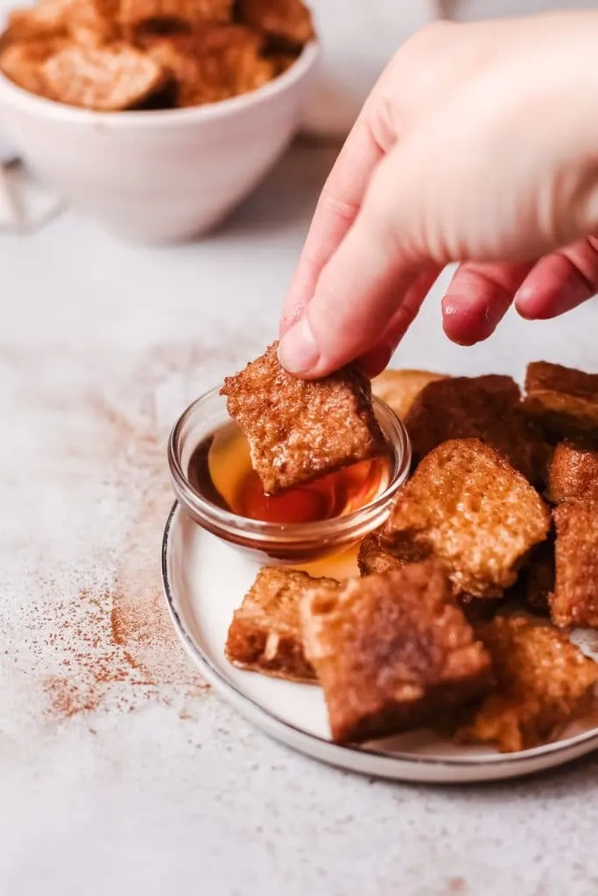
- depth from camera for the french toast nugget @ (390, 652)
I need it in mm.
- Approx. 367 mm.
- How far away does the small glass bowl @ (277, 533) sit from the point where this was shot? I need it in mm.
- Approx. 410 mm.
- Report the depth value at the spot at (221, 585). I need it in mm.
- Approx. 432 mm.
- What's the z-distance of the spot at (390, 770) from the camera? I need it in mm.
- Approx. 379 mm.
- How far back from the lens is the spot at (75, 763)? I need it in mm.
- Approx. 395 mm.
- So how far away from us is the spot at (156, 754) in this picture? I need it in mm.
- Approx. 395 mm.
